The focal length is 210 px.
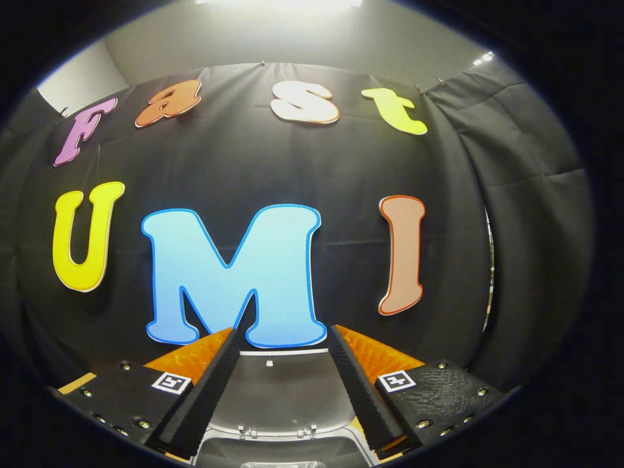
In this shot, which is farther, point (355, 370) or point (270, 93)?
point (270, 93)

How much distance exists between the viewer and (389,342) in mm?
412

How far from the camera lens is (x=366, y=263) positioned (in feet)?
1.322

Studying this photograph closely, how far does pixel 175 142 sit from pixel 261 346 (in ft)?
1.753

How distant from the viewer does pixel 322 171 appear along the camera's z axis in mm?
415

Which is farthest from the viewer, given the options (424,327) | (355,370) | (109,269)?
(424,327)

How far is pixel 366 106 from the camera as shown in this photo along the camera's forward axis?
518 mm

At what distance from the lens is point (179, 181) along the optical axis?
1.141ft

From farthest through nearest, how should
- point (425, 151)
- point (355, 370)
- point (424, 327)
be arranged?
point (425, 151), point (424, 327), point (355, 370)

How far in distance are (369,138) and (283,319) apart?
0.515m

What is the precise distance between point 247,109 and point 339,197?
35.6cm

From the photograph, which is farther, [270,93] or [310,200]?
[270,93]

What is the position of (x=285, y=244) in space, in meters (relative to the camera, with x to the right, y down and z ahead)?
(-0.046, 0.020, 0.357)

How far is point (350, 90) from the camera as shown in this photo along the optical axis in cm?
53.5

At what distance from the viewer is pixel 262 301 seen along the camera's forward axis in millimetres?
330

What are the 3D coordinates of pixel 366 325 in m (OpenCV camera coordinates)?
(0.124, 0.220, 0.393)

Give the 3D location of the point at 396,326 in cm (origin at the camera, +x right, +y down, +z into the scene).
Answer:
(20.9, 24.4, 42.0)

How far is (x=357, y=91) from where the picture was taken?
54.0cm

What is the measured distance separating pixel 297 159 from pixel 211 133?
8.61 inches

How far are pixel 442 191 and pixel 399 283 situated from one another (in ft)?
1.062

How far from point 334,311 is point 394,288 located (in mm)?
151

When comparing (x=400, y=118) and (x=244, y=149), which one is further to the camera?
(x=400, y=118)

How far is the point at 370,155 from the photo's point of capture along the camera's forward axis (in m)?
0.456
